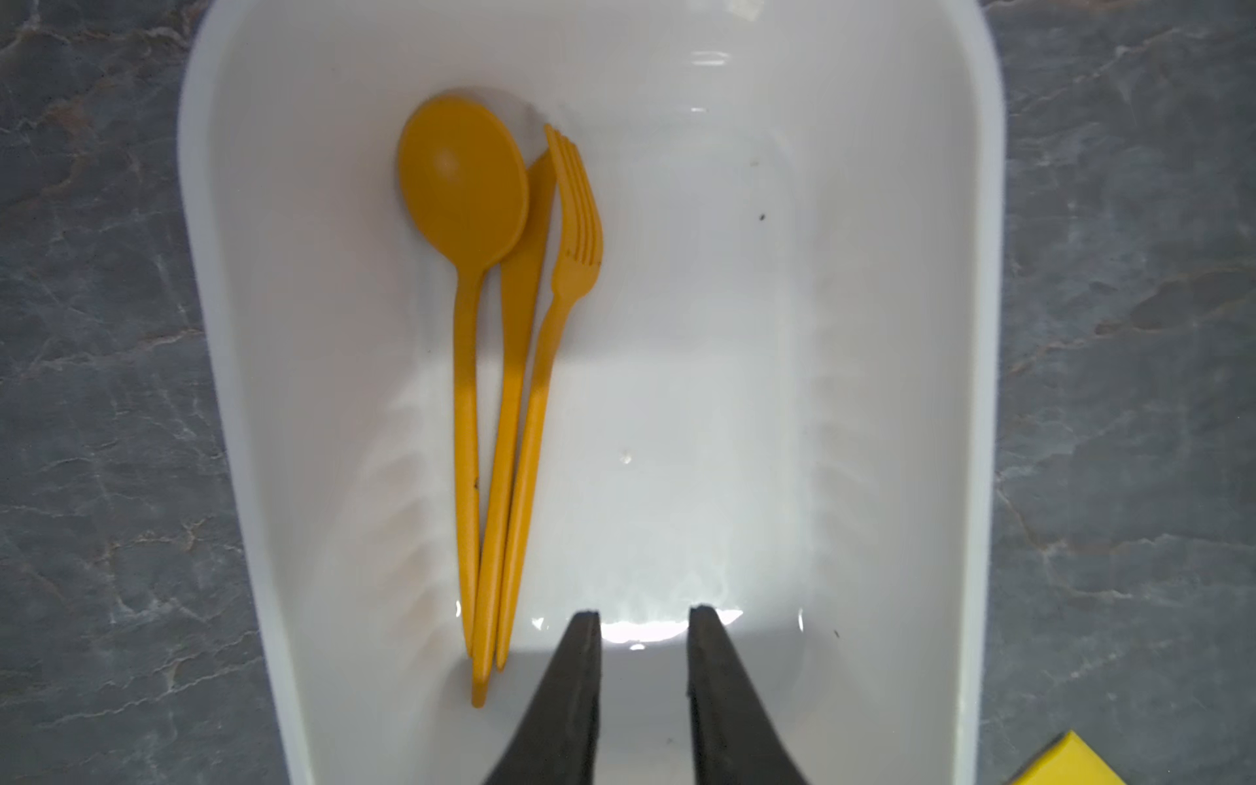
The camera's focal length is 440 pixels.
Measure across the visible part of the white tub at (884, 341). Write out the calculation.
True size ≈ 16.4 cm
Opposite edges: (217, 392), (996, 392)
Size in pixels = 996 - 217 = 779 px
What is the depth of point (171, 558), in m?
0.165
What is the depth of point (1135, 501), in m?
0.171
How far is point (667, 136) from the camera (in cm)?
14.5
